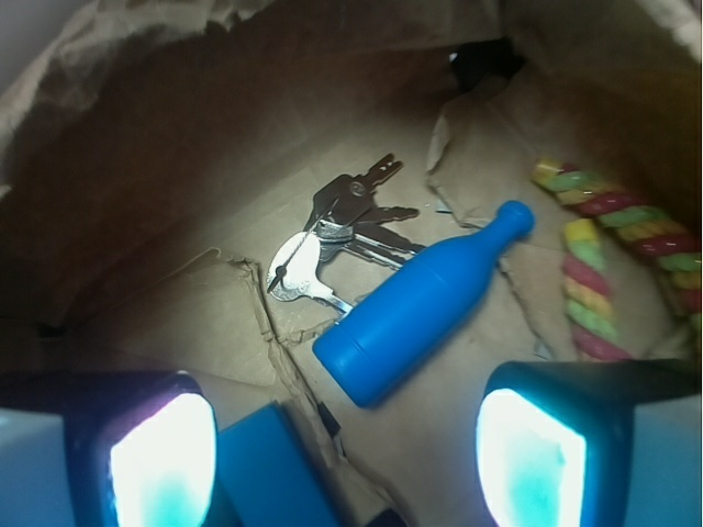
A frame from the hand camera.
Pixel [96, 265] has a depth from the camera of 15.7 cm.
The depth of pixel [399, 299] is 13.7 cm.
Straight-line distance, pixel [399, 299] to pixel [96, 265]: 13.3 cm.
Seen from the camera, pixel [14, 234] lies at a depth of 11.2 cm.
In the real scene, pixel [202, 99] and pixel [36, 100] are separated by 7.0 cm, point to point.
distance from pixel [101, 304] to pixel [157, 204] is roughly 5.5 cm
